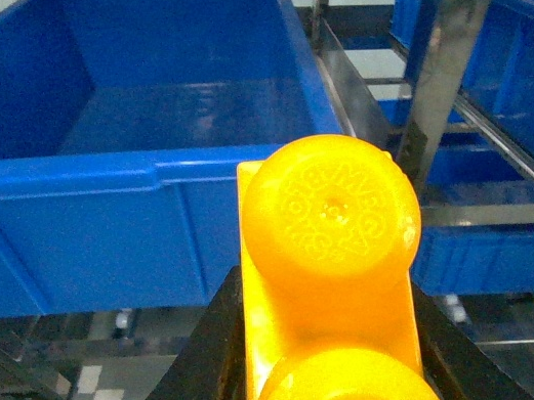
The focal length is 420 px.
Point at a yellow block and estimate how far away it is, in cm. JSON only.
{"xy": [333, 283], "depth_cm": 6.3}
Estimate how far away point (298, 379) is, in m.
0.06
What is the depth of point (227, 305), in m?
0.07
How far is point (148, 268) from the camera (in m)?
0.32
